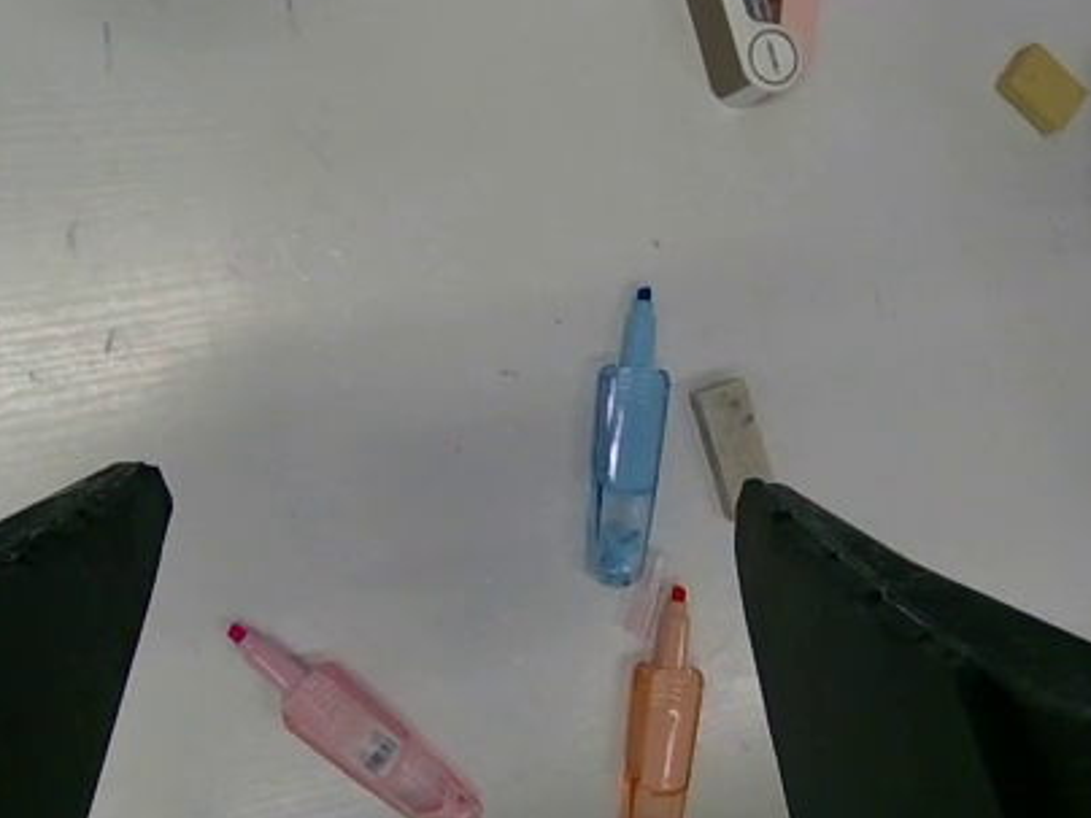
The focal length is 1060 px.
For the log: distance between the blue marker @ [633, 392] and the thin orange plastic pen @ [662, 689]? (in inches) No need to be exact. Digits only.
5

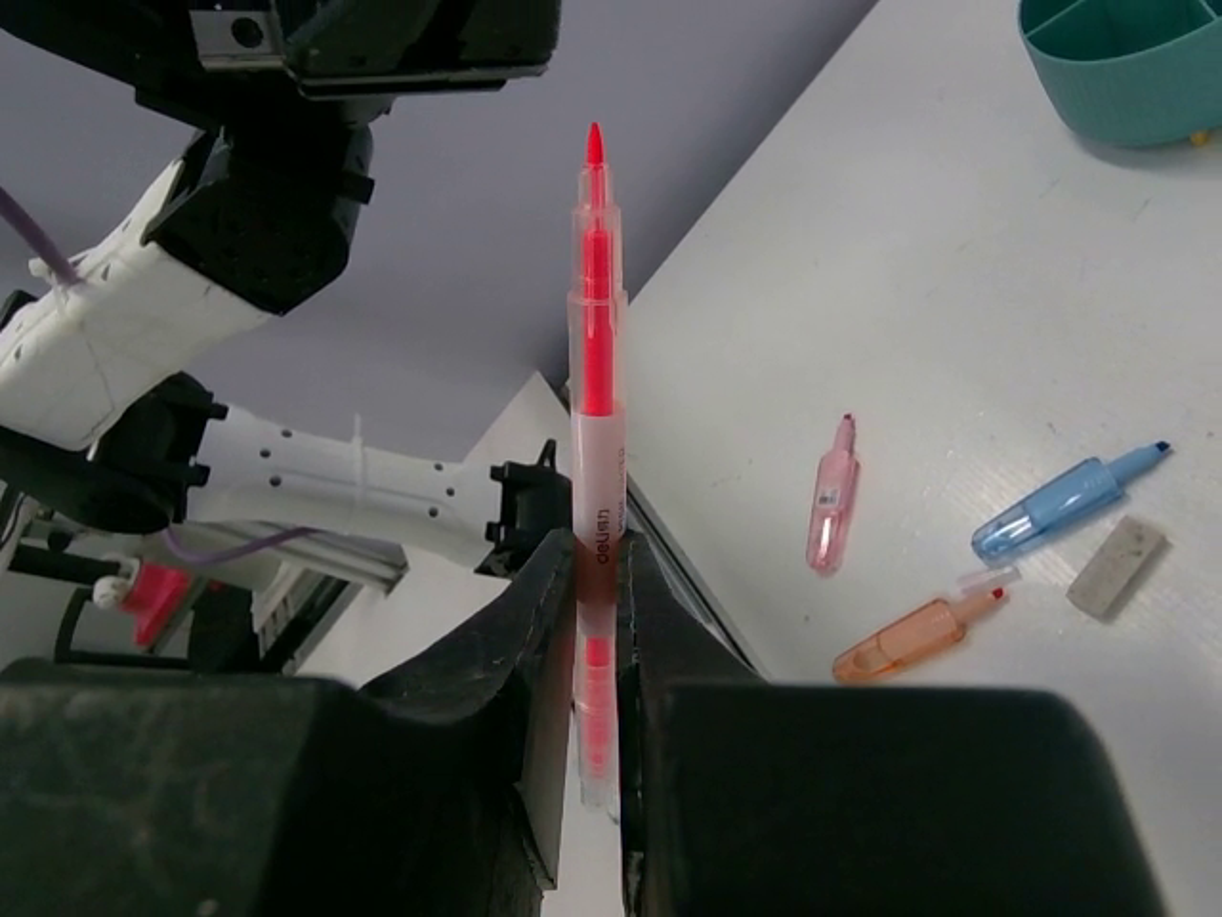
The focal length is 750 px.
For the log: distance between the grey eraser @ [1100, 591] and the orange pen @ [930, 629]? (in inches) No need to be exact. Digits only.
4

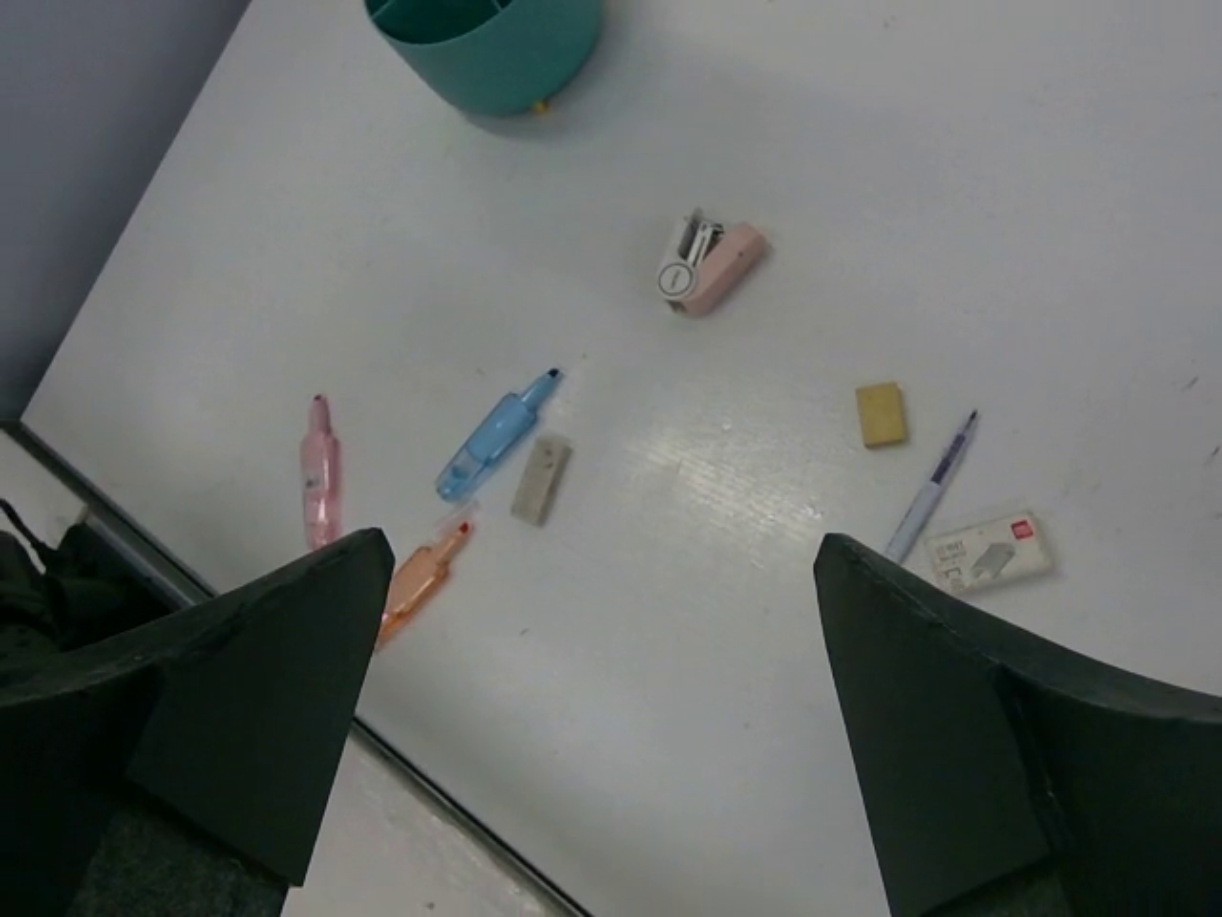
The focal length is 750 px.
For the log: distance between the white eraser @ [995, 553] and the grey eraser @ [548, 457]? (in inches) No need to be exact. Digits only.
10

